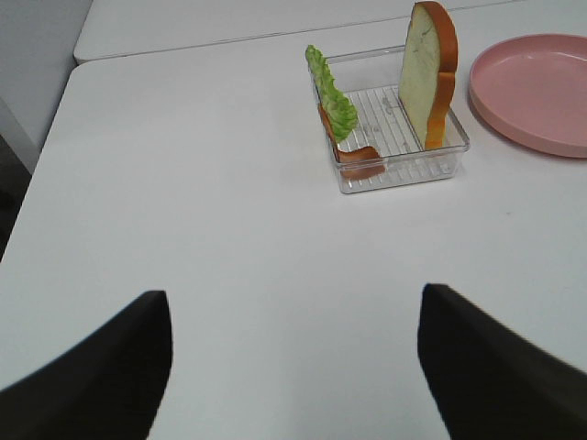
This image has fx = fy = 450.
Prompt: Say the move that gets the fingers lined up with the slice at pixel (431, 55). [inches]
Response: right 5.5, up 1.8

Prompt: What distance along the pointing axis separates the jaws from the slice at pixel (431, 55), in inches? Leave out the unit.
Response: 14.2

